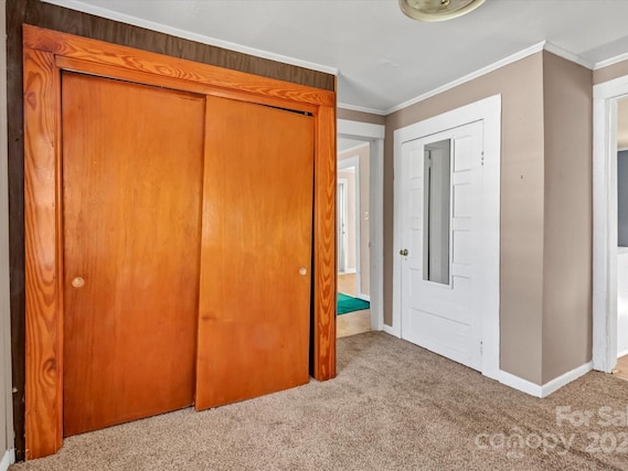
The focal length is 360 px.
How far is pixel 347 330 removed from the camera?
4.03 meters

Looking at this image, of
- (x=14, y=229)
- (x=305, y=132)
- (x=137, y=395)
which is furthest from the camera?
(x=305, y=132)

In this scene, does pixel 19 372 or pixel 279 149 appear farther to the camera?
pixel 279 149

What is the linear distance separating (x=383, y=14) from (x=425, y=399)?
239 centimetres

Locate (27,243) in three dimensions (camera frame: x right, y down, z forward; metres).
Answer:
(-1.42, 0.04, 1.79)

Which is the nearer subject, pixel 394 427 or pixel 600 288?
pixel 394 427

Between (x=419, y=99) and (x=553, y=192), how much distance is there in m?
1.46

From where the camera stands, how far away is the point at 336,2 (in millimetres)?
1923

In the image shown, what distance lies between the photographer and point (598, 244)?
274 centimetres

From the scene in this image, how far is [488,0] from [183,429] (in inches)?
113

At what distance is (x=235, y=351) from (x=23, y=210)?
140 centimetres

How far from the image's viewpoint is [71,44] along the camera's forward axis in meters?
1.87

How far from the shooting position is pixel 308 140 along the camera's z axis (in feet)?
8.54

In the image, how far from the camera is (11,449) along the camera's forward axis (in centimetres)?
180

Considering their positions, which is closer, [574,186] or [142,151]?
[142,151]

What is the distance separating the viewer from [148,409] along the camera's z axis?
2.18 m

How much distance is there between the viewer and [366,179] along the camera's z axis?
5.38 metres

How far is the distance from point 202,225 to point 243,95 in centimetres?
89

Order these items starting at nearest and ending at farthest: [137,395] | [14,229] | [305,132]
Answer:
[14,229] → [137,395] → [305,132]

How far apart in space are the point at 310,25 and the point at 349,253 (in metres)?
6.11

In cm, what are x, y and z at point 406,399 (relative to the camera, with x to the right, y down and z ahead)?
(62, 109, 240)

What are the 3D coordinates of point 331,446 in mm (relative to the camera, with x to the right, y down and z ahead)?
(94, 1116, 1911)

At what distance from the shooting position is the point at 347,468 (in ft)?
5.72
